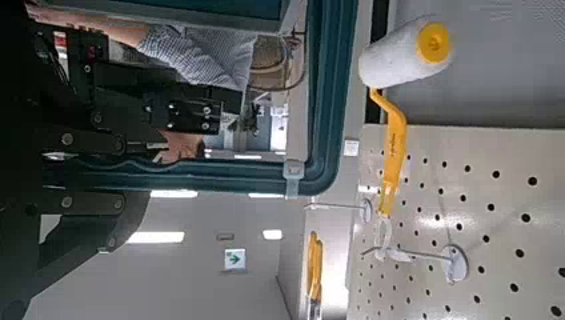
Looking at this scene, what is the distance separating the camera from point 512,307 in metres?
0.23

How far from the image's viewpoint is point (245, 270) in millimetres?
2982

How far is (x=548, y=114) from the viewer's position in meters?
0.23

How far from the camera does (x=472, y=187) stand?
26.7cm

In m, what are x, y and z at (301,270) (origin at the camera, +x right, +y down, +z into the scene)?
(0.139, 0.844, 2.282)

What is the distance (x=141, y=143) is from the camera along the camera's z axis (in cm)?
11.5

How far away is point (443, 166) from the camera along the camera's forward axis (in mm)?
303

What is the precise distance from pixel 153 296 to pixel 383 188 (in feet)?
9.57

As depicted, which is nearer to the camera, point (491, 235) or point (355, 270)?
point (491, 235)

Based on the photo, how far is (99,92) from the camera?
225mm

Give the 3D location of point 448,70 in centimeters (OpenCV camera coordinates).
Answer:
(19.2, -11.0, 33.6)

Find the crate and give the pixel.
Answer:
(327,94)

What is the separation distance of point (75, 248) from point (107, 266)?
10.982 feet

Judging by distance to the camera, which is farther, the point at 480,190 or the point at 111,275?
the point at 111,275

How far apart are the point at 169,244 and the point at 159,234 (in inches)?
8.59

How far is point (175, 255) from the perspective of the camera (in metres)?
3.00

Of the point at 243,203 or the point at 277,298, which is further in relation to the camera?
the point at 243,203

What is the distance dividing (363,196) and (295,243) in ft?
6.96
